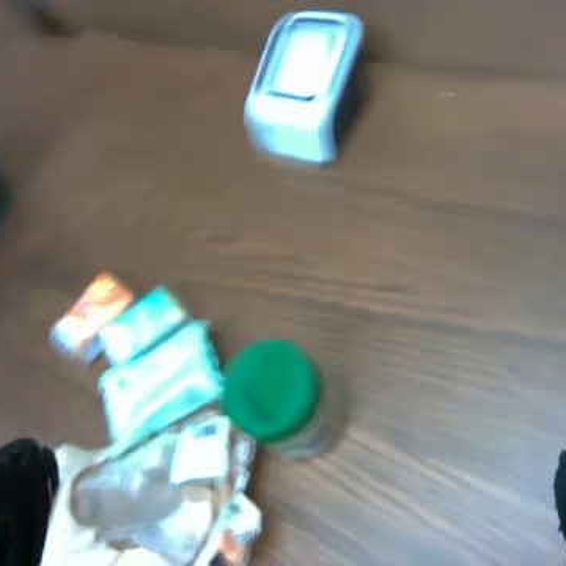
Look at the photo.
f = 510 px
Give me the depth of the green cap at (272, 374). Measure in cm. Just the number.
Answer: 33.6
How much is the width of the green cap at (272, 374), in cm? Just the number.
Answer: 6.5
